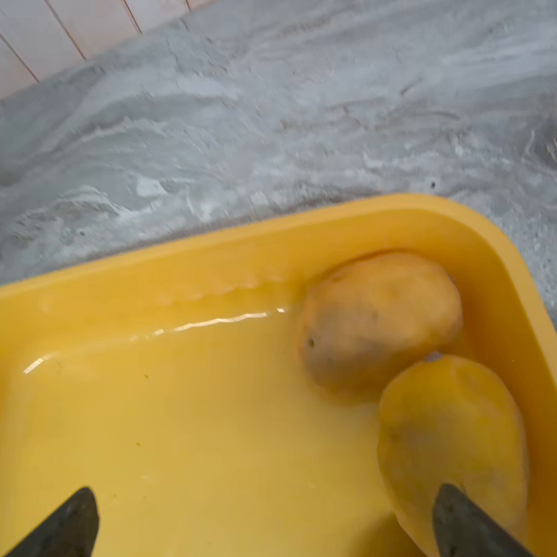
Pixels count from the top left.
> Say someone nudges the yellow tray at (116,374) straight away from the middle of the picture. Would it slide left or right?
left
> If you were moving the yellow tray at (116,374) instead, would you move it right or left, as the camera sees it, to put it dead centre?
right
